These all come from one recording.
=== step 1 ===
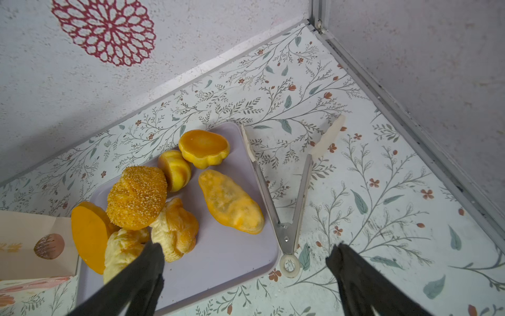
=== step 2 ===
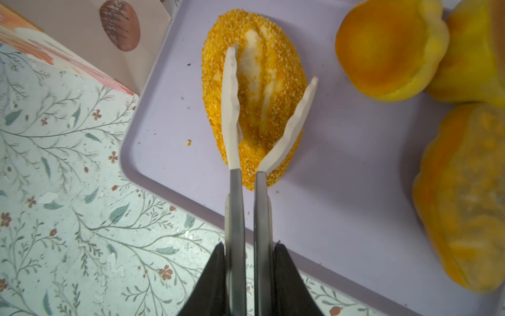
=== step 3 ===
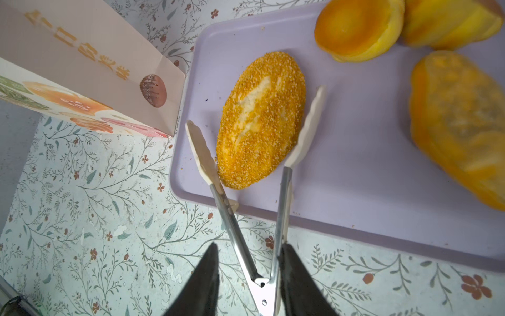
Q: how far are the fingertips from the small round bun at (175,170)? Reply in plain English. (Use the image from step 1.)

The fingertips are 24.2 centimeters from the small round bun at (175,170).

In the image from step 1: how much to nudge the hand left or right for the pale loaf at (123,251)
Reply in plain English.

Probably 19.9 centimeters left.

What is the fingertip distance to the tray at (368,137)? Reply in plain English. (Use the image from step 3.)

About 17.9 centimeters.

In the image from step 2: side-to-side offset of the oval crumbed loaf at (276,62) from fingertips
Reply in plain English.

For the oval crumbed loaf at (276,62): 2.2 centimeters right.

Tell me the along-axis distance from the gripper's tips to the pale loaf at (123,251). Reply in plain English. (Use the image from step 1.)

Close to 12.4 centimeters.

